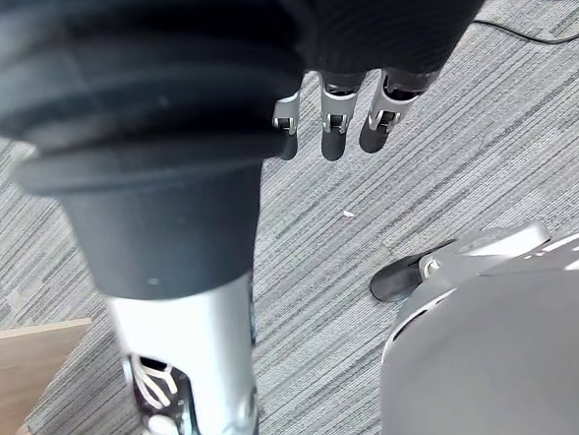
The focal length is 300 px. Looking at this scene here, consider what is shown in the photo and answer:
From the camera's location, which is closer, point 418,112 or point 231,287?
point 231,287

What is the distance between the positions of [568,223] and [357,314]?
1.363 ft

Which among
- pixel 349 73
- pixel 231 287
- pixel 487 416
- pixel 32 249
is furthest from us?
pixel 32 249

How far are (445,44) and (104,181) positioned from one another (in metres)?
0.089

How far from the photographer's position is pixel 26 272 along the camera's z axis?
0.850 metres

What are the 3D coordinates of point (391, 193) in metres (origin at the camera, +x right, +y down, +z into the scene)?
(0.208, -0.049, 0.609)

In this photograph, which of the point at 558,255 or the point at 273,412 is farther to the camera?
the point at 273,412

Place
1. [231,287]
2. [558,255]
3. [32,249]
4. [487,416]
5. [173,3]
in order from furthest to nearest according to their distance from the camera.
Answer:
[32,249] > [558,255] > [487,416] > [231,287] > [173,3]

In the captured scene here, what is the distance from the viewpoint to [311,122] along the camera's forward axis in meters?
0.671

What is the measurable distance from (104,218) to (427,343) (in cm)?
15.8

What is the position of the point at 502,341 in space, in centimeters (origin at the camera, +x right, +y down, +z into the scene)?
(9.1, 5.3, 12.5)

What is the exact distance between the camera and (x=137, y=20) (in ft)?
0.119

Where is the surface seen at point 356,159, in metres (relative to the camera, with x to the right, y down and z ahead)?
(0.141, -0.122, 0.631)

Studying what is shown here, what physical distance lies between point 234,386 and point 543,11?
0.831 metres

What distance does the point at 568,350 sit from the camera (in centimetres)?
10.4

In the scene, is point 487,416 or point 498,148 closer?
point 487,416

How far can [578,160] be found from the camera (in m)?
0.534

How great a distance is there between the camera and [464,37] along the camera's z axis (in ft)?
1.961

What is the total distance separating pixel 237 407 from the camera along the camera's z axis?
0.211ft

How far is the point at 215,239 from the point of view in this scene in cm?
5.3

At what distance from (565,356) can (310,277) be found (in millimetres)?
535

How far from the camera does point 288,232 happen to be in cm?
65.2

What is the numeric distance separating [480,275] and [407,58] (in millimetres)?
164
